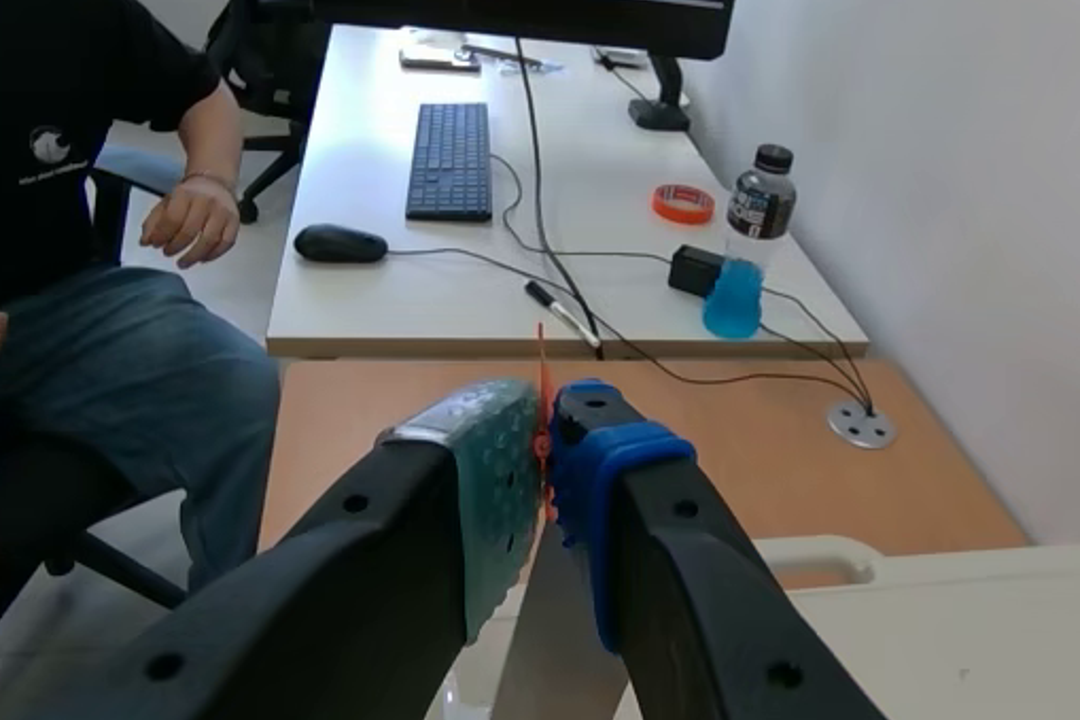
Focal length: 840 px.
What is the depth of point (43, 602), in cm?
130.9
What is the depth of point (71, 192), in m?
0.93
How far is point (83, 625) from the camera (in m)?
1.29
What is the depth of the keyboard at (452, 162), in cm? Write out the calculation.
True size ≈ 11.0 cm
Endpoints: (412, 162), (489, 162)
Size in the image = 489 - 412 = 77 px
Depth = focal length · true size / size in the image = 840 · 11.0 / 77 = 120.0 cm
